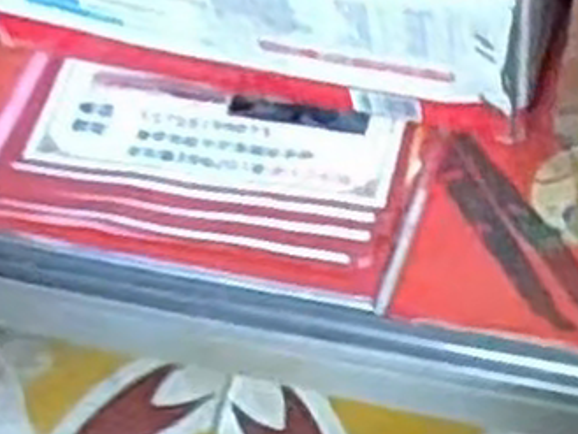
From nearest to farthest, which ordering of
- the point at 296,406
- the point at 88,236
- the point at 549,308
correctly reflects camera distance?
the point at 549,308, the point at 88,236, the point at 296,406

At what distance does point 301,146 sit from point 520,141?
119 millimetres

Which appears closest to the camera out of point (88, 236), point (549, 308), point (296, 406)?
point (549, 308)

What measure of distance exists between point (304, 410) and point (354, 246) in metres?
0.162

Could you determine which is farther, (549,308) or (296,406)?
(296,406)

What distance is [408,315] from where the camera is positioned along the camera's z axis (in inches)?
26.41

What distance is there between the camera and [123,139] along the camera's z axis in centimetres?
76.3

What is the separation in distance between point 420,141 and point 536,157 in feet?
0.212

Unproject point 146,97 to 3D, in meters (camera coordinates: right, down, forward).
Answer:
(-0.080, -0.067, 0.780)

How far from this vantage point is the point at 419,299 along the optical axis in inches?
26.63

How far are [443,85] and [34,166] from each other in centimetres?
22.8

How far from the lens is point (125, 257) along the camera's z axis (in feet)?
2.371

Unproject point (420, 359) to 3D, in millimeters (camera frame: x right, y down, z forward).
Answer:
(65, 71, 673)

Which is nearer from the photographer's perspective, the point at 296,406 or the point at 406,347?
the point at 406,347

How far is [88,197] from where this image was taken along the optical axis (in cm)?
73.9

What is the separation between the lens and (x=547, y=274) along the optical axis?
0.674 metres

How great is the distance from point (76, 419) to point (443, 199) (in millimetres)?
282

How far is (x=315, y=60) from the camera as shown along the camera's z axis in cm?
70.4

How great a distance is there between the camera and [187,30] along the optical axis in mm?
719

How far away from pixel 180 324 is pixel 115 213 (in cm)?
6.8

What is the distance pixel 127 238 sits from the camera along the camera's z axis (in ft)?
2.364

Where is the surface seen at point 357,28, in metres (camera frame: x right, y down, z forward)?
(0.034, -0.092, 0.670)
